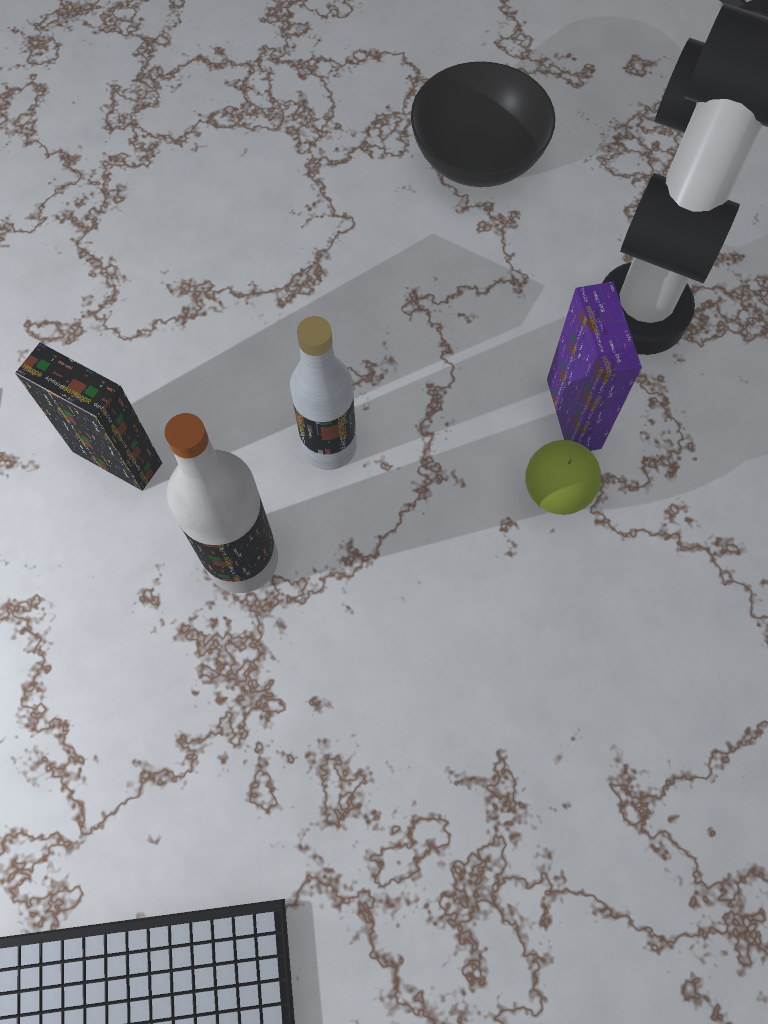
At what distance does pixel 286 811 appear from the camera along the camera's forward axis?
90.5 cm

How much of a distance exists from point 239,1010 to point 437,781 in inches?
10.36

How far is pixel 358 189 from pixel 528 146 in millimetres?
214

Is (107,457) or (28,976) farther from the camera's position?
(107,457)

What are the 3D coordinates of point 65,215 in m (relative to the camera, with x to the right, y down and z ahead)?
(-0.386, -0.359, 1.156)

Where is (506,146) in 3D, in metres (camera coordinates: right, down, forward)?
(0.152, -0.454, 1.186)

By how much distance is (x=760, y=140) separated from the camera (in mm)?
1193

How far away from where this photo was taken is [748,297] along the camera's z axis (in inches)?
43.70

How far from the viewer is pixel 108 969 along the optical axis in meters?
0.841

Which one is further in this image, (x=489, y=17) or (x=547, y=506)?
(x=489, y=17)

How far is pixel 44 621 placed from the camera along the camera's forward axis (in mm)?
973

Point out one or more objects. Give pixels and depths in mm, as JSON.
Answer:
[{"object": "bottle", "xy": [323, 398], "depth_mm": 892}, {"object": "box", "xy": [90, 415], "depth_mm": 867}]

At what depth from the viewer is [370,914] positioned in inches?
34.34

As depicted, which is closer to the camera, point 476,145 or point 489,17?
point 476,145

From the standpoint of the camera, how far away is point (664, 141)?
1.193 meters

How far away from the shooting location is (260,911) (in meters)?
0.860

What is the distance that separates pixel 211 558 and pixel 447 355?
0.378 m

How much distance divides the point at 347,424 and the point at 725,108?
0.452m
